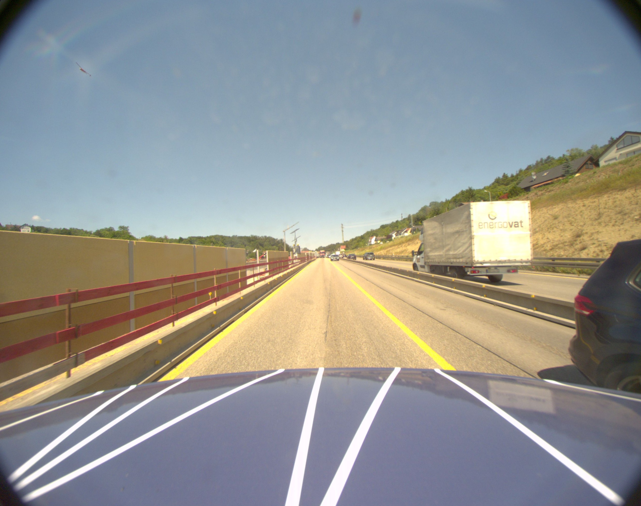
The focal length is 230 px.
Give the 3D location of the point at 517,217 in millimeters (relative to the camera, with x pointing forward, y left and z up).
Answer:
(7861, -6841, 1327)

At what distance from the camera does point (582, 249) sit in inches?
599

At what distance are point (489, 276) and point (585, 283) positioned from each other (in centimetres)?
737

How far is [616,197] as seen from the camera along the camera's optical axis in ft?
58.8

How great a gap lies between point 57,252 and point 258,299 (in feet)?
22.0

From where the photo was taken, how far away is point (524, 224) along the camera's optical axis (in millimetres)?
7818

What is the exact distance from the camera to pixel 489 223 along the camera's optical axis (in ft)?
25.6

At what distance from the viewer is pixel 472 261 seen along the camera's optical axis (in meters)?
8.69

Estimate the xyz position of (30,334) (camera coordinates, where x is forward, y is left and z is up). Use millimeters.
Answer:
(6592, 8536, -2306)

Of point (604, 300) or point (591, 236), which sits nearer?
point (604, 300)

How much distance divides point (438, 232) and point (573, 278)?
940cm

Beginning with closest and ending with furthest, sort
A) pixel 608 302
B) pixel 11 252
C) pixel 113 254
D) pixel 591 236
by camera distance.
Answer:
pixel 608 302, pixel 11 252, pixel 113 254, pixel 591 236

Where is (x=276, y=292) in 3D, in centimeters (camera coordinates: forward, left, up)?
(997, 202, -165)

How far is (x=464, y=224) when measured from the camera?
30.0 ft

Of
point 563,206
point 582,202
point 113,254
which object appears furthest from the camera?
point 563,206

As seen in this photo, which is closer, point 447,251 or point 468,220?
point 468,220

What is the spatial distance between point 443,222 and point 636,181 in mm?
20832

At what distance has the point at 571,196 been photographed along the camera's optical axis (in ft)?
73.4

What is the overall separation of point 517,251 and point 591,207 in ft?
65.1

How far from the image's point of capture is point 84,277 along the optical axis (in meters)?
8.17

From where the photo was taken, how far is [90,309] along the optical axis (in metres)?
3.24

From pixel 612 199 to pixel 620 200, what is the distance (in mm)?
691

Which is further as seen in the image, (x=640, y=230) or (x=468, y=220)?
(x=640, y=230)
